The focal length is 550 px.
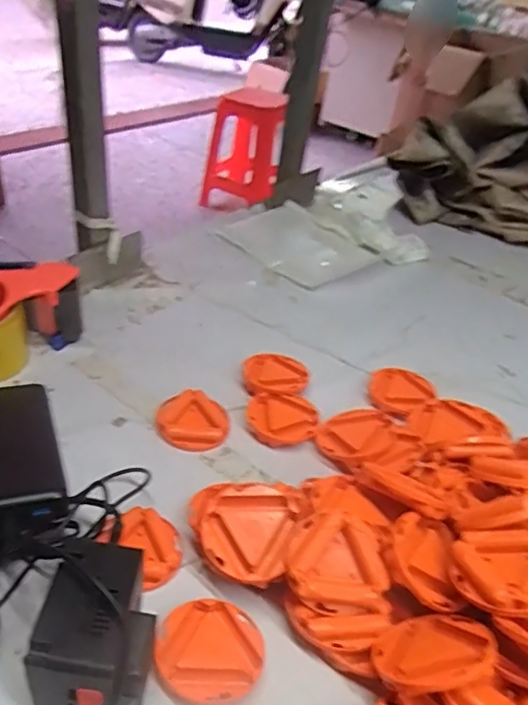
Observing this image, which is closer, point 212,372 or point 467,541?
point 467,541

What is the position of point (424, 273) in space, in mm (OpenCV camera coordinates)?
(207, -95, 791)

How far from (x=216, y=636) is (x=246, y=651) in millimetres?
20

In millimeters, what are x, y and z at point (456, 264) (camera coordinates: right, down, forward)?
(261, -112, 834)

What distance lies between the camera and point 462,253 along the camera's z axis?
2.856 feet

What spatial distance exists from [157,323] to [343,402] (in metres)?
0.217

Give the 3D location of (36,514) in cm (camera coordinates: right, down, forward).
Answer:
(-14.8, 10.5, 33.6)

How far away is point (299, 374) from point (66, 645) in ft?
1.153

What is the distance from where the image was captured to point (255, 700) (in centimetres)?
29.4

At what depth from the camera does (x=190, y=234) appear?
820 millimetres

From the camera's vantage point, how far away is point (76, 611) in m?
0.249

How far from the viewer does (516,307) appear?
0.766 m

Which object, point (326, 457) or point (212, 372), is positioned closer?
point (326, 457)

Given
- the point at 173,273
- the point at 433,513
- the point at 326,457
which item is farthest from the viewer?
the point at 173,273

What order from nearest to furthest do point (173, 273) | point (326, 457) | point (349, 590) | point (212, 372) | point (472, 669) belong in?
1. point (472, 669)
2. point (349, 590)
3. point (326, 457)
4. point (212, 372)
5. point (173, 273)

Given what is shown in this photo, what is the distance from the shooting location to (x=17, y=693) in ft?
0.878

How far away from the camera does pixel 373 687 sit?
1.003 feet

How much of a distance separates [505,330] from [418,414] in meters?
0.259

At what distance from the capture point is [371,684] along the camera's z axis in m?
0.306

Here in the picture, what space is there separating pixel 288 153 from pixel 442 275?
0.294 meters

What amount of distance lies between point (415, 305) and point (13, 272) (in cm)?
46.8

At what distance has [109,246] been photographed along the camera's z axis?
637mm

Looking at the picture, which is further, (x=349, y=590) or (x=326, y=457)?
(x=326, y=457)
